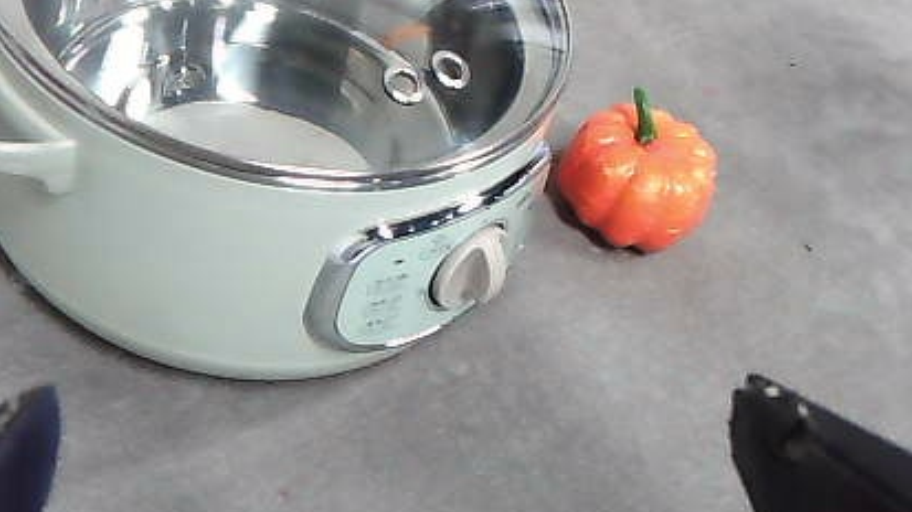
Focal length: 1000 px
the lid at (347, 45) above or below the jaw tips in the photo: Above.
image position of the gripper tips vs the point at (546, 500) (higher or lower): Higher.
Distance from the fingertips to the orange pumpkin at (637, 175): 40 cm.
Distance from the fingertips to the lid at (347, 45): 39 cm.
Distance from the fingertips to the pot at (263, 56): 40 cm.
